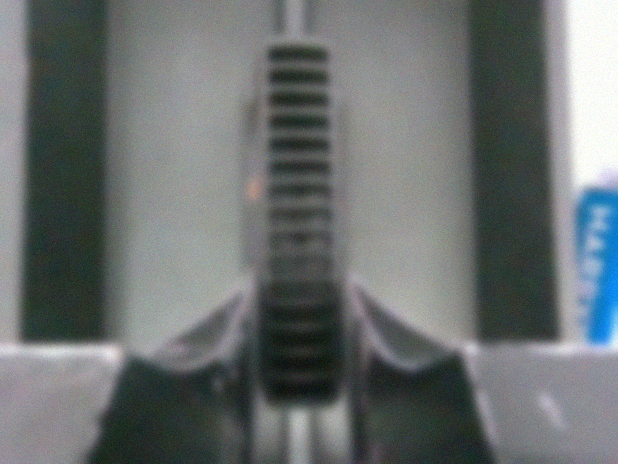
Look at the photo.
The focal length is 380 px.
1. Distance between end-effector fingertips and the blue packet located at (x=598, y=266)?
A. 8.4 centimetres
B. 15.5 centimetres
B.
